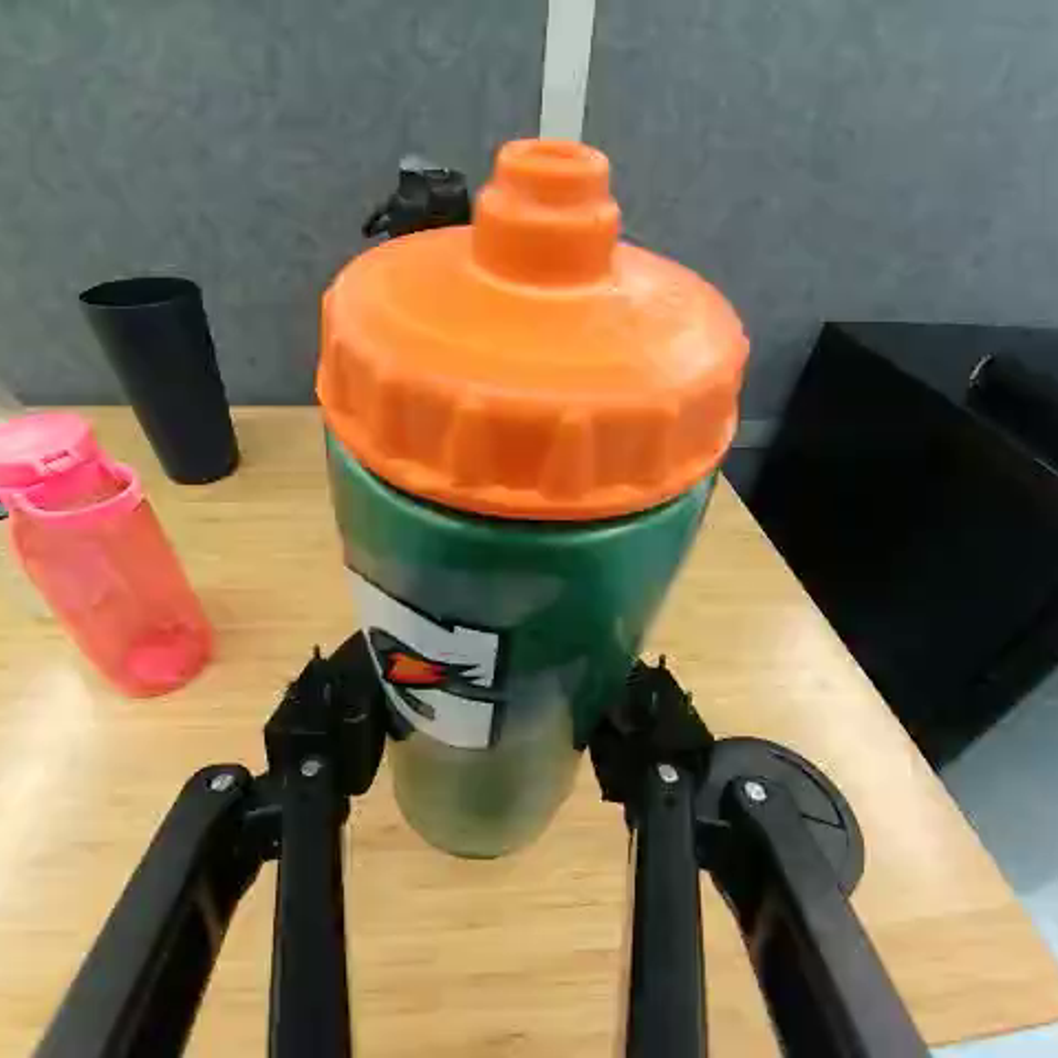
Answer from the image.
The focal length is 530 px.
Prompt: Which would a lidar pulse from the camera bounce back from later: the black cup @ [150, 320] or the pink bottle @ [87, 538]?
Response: the black cup

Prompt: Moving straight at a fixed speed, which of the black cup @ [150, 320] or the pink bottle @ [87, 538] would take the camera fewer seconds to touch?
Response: the pink bottle

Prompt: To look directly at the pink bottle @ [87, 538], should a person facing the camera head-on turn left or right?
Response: right

